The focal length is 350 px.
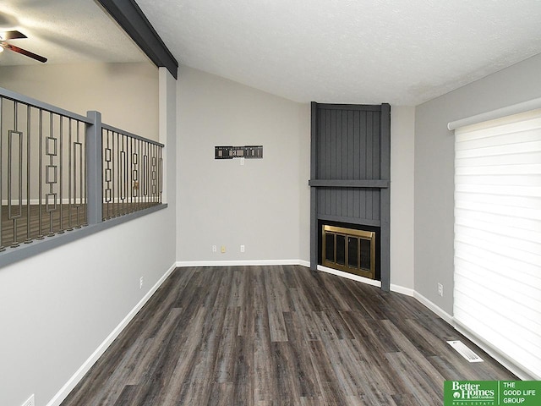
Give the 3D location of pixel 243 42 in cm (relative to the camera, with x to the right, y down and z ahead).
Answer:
(-31, -180, 395)

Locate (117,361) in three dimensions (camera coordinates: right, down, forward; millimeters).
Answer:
(-1160, 1199, 2662)

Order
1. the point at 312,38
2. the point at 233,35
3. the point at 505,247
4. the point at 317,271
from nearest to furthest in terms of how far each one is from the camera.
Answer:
the point at 505,247 < the point at 312,38 < the point at 233,35 < the point at 317,271

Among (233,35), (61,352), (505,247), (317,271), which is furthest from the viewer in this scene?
(317,271)

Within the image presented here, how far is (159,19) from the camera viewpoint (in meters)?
3.95

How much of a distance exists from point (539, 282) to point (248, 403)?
2.07 metres

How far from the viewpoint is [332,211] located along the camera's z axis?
16.8ft

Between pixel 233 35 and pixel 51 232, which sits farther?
pixel 233 35

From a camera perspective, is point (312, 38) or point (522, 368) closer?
point (522, 368)

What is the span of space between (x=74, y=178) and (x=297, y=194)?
353cm

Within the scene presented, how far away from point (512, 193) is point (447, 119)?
1.12m

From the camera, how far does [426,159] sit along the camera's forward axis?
12.7 ft

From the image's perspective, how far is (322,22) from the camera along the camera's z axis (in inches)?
115

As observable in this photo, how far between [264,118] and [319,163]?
1.14 metres

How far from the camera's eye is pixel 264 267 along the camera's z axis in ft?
18.0

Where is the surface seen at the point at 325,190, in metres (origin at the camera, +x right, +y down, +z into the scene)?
(0.80, -0.18, 5.17)

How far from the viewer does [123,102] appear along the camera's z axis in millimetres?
5570

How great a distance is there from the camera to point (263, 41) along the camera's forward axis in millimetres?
3705

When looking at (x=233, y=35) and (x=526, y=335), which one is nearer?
(x=526, y=335)

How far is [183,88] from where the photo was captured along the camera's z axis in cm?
548

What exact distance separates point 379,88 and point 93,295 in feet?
11.4

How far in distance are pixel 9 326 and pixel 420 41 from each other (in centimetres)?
320

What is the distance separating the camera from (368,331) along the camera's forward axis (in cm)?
320
